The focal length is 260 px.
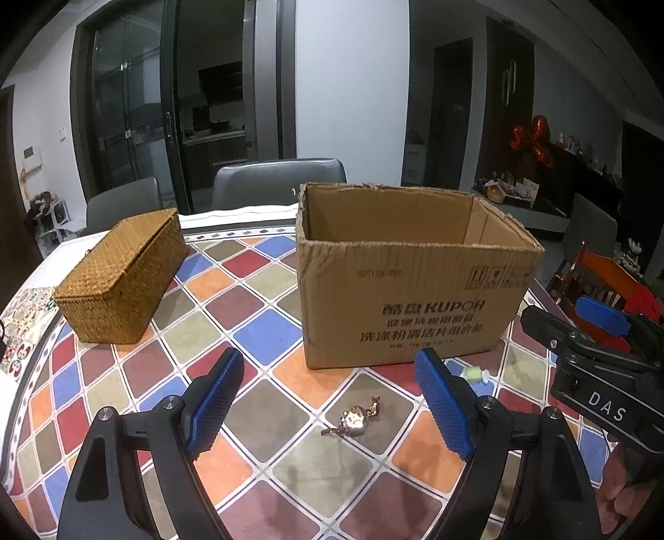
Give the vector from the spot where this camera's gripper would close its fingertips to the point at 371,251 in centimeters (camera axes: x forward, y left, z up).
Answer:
(3.7, -2.8, 5.5)

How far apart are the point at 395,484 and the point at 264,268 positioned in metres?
0.350

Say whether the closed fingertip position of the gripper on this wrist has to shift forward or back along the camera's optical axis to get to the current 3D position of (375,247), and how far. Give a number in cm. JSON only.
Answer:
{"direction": "forward", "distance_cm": 3.5}

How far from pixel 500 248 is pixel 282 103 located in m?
1.261

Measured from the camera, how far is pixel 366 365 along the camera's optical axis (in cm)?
25.3

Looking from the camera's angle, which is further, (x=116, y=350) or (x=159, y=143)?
(x=159, y=143)

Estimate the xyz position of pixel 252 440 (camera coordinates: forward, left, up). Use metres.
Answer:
(0.191, 0.069, -0.143)

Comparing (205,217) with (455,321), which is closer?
(455,321)

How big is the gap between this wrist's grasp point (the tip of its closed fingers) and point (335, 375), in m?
0.136

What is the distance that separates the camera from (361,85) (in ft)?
3.239

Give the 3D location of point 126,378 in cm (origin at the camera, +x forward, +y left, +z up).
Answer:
(22.3, 24.8, -11.7)

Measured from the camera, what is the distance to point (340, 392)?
0.235 meters

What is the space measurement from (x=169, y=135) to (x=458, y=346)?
1.630 m

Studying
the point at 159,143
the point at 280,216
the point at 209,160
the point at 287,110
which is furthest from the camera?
the point at 209,160

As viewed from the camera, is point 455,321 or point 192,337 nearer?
point 455,321

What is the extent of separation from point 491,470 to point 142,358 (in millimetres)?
350

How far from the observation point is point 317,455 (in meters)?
0.184

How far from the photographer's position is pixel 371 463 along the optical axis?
6.96 inches

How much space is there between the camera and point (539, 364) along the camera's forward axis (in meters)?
0.238

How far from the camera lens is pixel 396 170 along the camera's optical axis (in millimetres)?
1290

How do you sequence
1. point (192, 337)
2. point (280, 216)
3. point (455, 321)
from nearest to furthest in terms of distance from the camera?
point (455, 321) < point (192, 337) < point (280, 216)

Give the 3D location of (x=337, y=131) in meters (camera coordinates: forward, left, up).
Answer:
(1.134, -0.044, 0.768)

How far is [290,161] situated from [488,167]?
2.259 m

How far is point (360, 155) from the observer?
1227 millimetres

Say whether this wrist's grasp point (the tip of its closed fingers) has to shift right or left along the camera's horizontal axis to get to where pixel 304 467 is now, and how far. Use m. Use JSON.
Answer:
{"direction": "left", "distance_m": 0.020}

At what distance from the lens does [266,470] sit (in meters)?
0.170

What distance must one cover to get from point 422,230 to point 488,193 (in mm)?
2087
